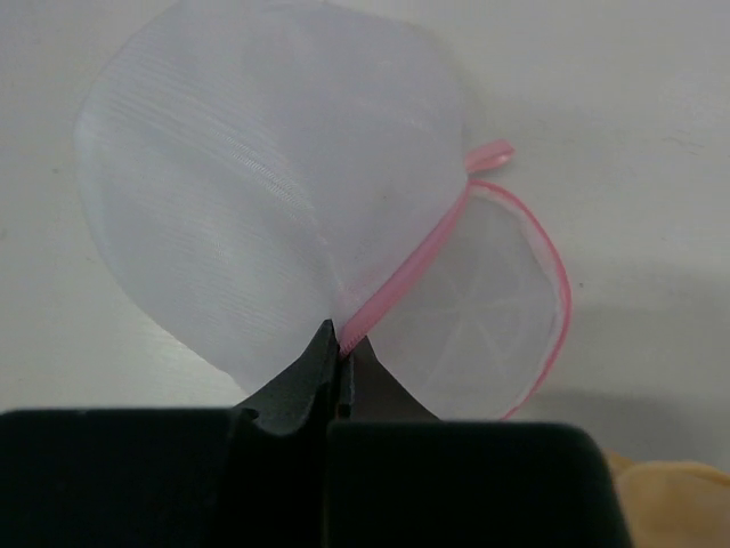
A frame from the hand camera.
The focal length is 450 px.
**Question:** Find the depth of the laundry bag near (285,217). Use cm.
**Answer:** approximately 26.8 centimetres

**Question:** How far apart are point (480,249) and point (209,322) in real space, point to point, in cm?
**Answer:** approximately 17.9 centimetres

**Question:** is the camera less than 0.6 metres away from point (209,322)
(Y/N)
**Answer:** Y

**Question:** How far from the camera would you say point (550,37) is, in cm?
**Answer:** approximately 27.5 centimetres

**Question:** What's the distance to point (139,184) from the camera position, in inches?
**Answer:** approximately 10.2 inches

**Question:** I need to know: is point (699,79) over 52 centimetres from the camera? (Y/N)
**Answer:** N

